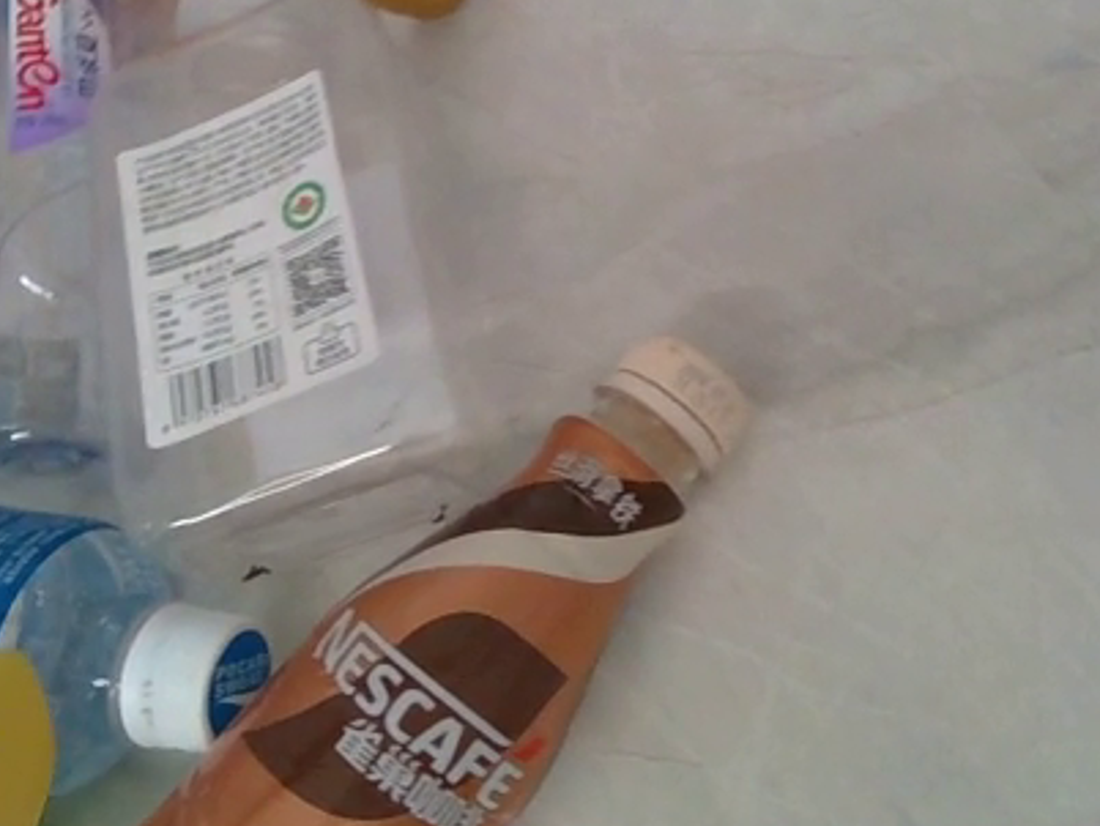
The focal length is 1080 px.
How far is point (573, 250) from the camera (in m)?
0.294
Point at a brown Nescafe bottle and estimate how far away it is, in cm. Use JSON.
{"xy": [441, 707], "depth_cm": 20.2}
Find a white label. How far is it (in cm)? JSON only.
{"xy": [250, 266], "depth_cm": 25.8}
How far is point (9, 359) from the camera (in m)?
0.274
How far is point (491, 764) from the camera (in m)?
0.204
